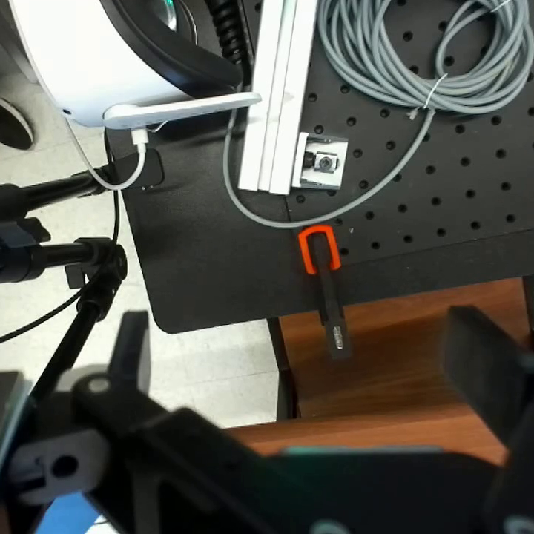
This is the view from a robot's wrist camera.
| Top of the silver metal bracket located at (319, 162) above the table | 41 mm |
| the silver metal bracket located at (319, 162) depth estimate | 436 mm |
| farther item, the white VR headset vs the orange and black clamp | The orange and black clamp |
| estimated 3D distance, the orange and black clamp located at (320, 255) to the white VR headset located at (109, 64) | 227 mm |
